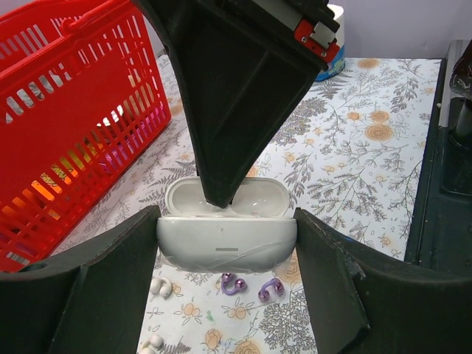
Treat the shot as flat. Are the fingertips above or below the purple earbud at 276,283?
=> above
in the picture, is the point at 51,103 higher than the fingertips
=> yes
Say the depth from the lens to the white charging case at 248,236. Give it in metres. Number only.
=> 0.129
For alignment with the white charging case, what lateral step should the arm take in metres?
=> right 0.009
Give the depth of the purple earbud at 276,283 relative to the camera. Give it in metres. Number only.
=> 0.309
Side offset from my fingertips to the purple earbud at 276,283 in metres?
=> right 0.050
